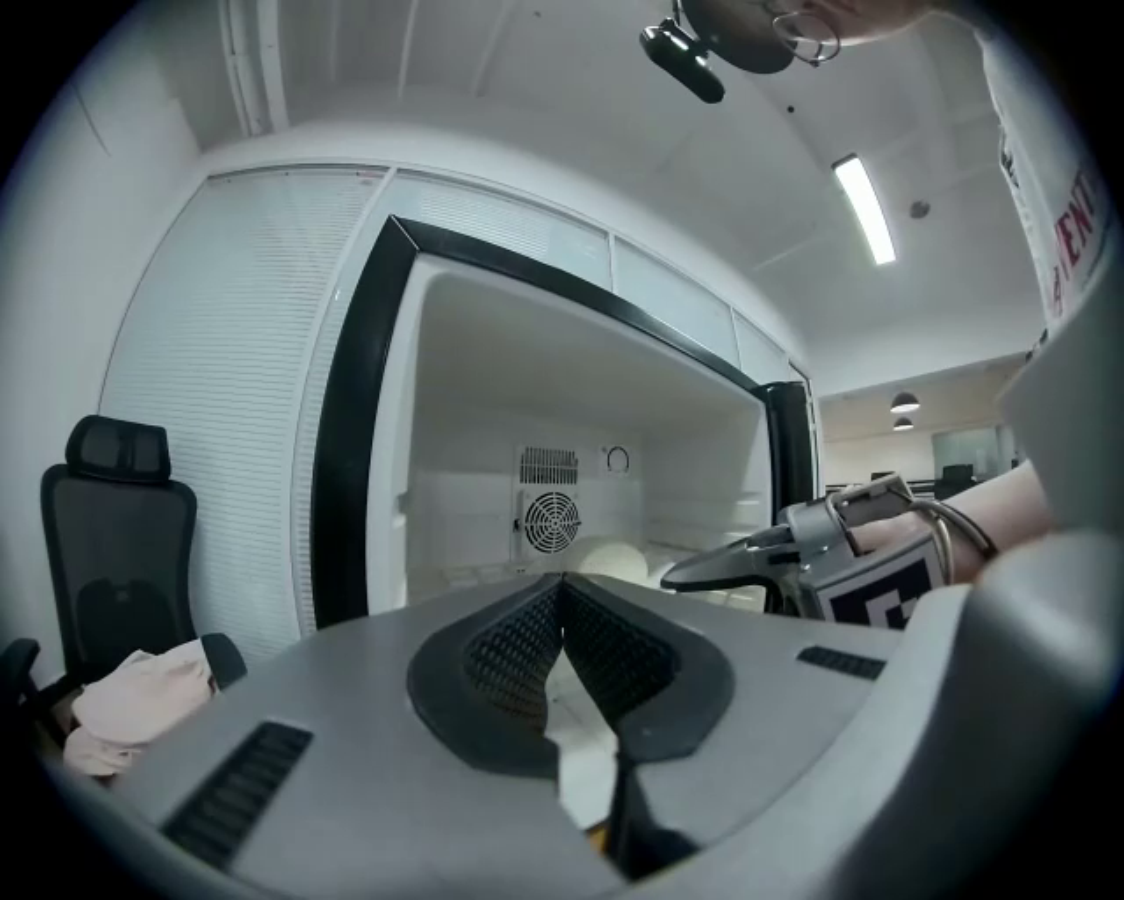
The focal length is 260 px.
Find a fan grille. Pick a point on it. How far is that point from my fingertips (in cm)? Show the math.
Where the fingertips would meet: at (580, 568), depth ≈ 11.0 cm
Fan grille: at (548, 522), depth ≈ 33.6 cm
Ahead = object depth - fingertip depth = 33.6 - 11.0 = 22.6 cm
Right of the fingertips ≈ -2.5 cm
Down from the fingertips ≈ 4.6 cm
Straight-line distance = √(ahead² + right² + down²) = √(22.6² + (-2.5)² + 4.6²) = 23.2 cm
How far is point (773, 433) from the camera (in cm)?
26.7
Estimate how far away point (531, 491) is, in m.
0.331
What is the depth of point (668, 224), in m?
1.400
